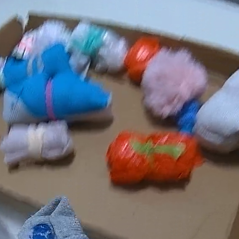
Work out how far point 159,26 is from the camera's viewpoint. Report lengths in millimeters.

390

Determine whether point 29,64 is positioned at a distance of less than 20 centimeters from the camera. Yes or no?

no

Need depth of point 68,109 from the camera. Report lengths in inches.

10.0

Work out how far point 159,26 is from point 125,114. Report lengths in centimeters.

16.8

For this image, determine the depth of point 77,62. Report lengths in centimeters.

29.7

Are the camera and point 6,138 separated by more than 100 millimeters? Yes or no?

yes

